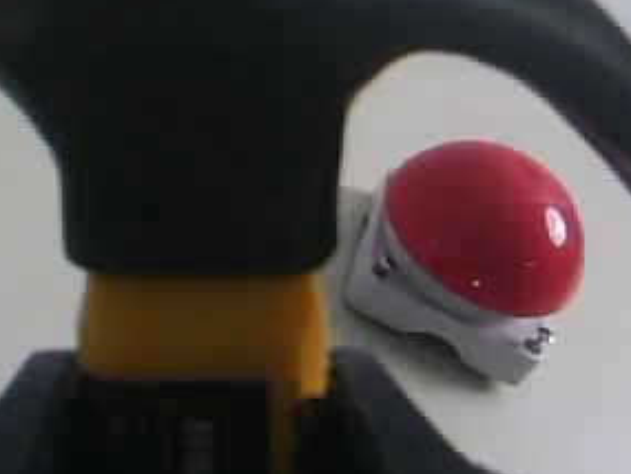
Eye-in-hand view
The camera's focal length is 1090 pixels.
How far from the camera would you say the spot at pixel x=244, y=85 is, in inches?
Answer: 3.5 in
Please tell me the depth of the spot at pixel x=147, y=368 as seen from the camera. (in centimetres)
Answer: 9.7 cm
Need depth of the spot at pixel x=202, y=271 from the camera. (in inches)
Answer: 3.8 in
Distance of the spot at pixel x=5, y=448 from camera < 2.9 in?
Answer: No
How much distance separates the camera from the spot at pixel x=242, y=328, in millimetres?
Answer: 98 mm
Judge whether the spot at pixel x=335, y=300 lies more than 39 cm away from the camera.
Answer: Yes
